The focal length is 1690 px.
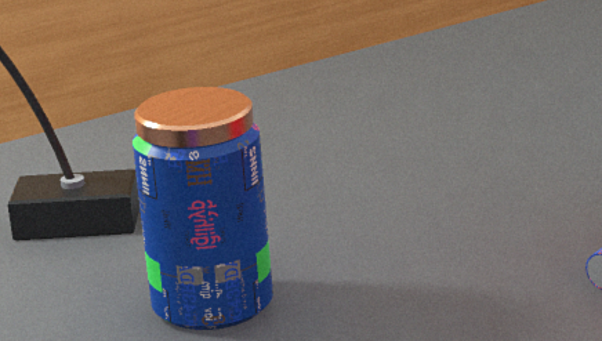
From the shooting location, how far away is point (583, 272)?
110.3 centimetres

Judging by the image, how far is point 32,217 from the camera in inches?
47.38

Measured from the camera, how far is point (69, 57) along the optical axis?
5.757ft

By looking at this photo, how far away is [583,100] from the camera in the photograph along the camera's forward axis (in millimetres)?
1398

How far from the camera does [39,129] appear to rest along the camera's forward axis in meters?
1.761
